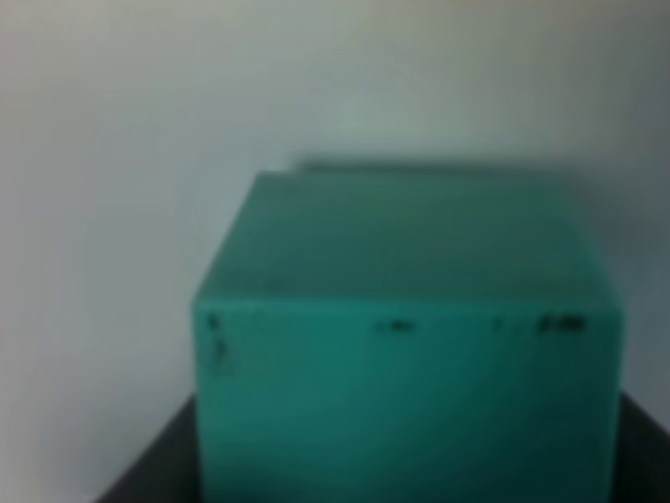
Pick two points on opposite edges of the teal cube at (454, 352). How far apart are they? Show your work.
True size ≈ 4.5 cm
Endpoints: (195, 352), (621, 352)
Size in the image = 621 - 195 = 426 px
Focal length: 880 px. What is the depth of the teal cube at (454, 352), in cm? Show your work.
Distance from the camera = focal length · true size / size in the image = 880 · 4.5 / 426 = 9.3 cm
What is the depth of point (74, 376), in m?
0.134
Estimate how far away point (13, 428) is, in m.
0.137
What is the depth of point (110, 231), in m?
0.127
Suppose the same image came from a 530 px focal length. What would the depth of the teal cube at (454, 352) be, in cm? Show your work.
Distance from the camera = focal length · true size / size in the image = 530 · 4.5 / 426 = 5.6 cm
